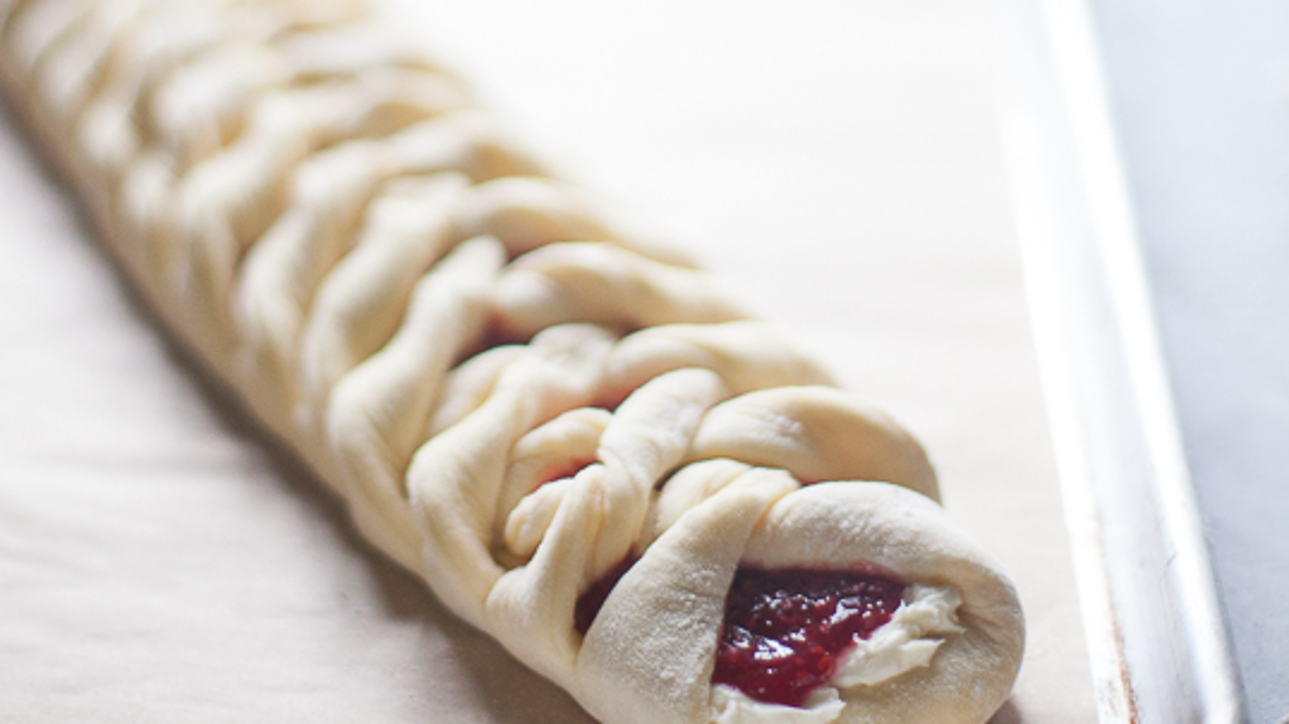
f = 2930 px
The depth at the raspberry filling at (796, 629) is 56.8 cm.
The real-world distance between the braided bread dough at (442, 303) and the raspberry filling at (796, 629) is approximately 11.0 cm.
